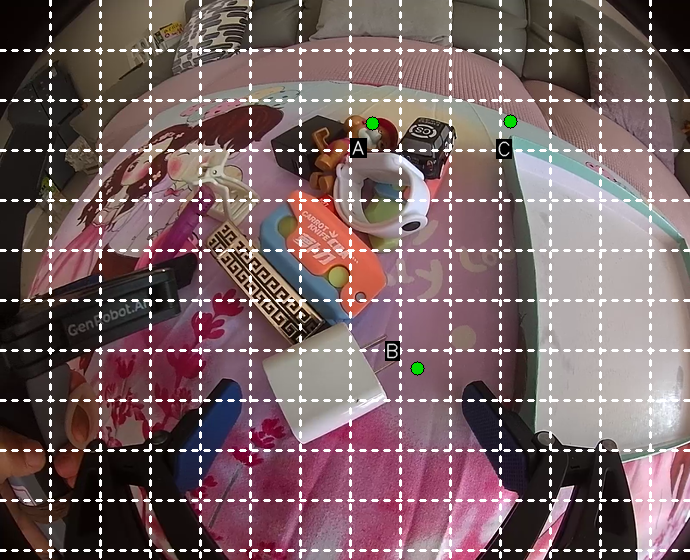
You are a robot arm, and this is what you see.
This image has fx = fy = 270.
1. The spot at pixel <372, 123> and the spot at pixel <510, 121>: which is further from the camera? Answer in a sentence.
Between the spot at pixel <372, 123> and the spot at pixel <510, 121>, the more distant from the lens is the spot at pixel <510, 121>.
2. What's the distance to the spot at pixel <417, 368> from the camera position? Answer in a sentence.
From the lens, the spot at pixel <417, 368> is about 12.6 centimetres away.
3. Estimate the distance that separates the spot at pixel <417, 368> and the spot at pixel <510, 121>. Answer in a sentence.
Taking depth into account, the spot at pixel <417, 368> and the spot at pixel <510, 121> are 31.1 centimetres apart.
